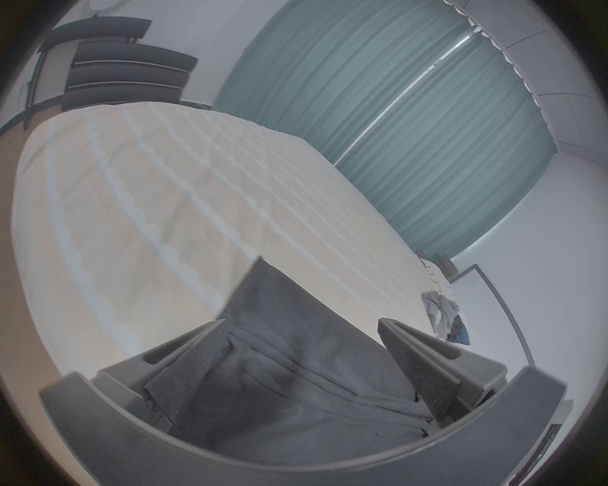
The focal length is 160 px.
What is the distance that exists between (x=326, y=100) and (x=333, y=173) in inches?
34.33

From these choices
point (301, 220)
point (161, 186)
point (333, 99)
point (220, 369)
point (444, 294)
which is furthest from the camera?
point (333, 99)

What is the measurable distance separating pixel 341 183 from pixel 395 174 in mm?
800

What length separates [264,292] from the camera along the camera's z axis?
0.553ft

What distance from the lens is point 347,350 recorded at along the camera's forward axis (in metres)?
0.19

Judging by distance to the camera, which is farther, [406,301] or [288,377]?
[406,301]

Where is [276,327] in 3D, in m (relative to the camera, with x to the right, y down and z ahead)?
(-0.027, 0.084, 0.153)

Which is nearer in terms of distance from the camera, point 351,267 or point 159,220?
point 159,220

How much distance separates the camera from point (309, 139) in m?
1.40

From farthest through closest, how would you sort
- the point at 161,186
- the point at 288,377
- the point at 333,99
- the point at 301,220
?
the point at 333,99, the point at 301,220, the point at 161,186, the point at 288,377

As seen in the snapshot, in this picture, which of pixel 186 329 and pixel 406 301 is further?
pixel 406 301

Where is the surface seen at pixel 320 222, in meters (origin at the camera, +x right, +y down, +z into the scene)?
(0.040, -0.050, 0.381)

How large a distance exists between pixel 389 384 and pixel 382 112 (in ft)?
5.64

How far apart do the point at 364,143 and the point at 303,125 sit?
59.2 centimetres

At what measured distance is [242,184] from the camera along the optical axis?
0.881 feet

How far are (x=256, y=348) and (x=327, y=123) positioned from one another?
66.05 inches

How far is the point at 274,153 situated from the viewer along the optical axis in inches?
19.26

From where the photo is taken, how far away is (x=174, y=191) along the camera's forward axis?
168mm

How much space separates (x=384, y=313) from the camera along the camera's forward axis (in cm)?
32.5

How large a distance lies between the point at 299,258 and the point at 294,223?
80 mm

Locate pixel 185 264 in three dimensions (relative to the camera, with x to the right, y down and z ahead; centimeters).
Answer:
(-11.3, 2.0, 13.7)

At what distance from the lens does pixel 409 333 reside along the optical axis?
0.225 feet

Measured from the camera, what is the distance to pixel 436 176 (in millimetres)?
1199
